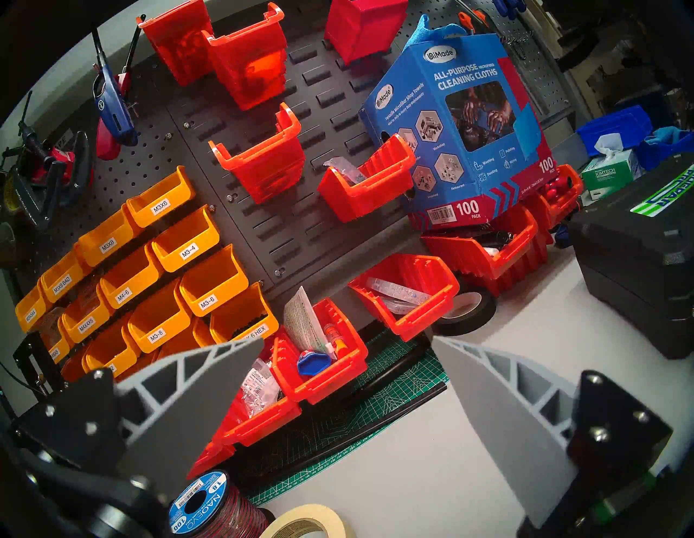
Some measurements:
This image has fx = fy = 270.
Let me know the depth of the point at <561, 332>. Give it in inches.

~11.7 inches

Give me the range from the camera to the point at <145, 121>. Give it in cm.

~39.3 centimeters

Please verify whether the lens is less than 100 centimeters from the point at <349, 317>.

Yes

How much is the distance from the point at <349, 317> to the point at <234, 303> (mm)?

~199 millimeters

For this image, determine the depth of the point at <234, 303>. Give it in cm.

~41.5 centimeters

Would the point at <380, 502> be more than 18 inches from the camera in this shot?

No

